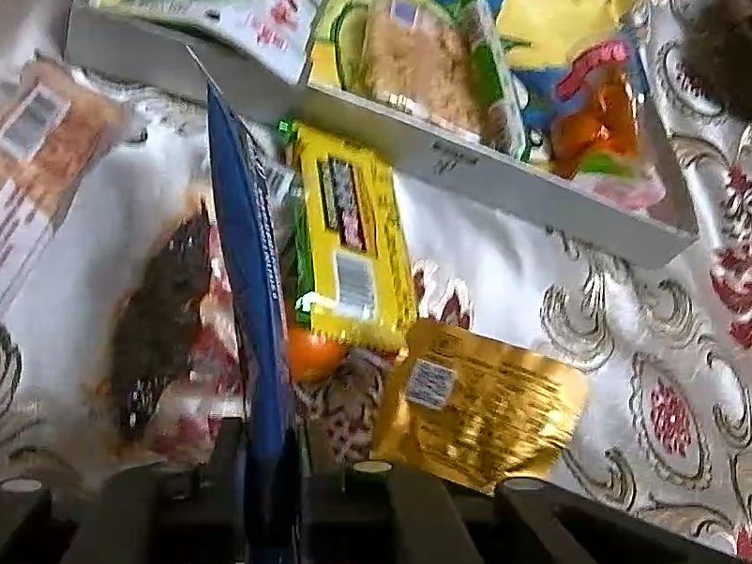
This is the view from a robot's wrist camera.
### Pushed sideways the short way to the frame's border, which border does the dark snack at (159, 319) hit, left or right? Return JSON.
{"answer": "left"}

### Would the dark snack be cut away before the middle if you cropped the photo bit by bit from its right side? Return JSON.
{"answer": "no"}

